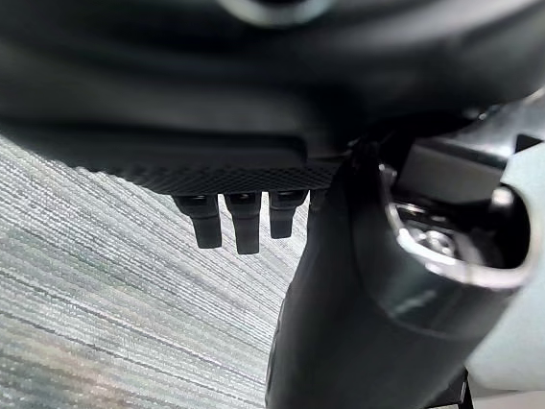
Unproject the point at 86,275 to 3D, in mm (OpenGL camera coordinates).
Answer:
(-152, -58, -237)

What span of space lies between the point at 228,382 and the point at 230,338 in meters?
0.046

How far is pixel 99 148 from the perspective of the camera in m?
0.061

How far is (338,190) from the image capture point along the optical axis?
7.1 centimetres

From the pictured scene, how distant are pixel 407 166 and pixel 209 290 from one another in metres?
0.298

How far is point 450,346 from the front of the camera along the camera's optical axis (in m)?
0.059

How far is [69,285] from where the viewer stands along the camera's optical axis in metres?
0.226

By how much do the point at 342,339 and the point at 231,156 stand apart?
51 mm

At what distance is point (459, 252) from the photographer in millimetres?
58

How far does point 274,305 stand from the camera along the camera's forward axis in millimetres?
397

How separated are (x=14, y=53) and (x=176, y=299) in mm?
277

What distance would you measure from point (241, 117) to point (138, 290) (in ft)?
0.840

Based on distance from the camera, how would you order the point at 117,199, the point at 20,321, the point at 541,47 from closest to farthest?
the point at 541,47
the point at 20,321
the point at 117,199

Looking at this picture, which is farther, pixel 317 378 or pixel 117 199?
pixel 117 199

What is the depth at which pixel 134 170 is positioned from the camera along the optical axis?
7.2 centimetres

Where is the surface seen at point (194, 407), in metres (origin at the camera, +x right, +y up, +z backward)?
(-0.078, -0.203, -0.282)

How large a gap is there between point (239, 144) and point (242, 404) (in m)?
0.358

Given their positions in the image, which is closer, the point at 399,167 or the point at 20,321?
the point at 399,167

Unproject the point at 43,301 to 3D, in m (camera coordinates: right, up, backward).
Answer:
(-0.169, -0.072, -0.213)

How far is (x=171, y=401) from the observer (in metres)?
0.267

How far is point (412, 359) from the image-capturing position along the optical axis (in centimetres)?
6.2

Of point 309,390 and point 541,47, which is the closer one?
point 541,47

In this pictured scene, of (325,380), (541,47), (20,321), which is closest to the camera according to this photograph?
(541,47)
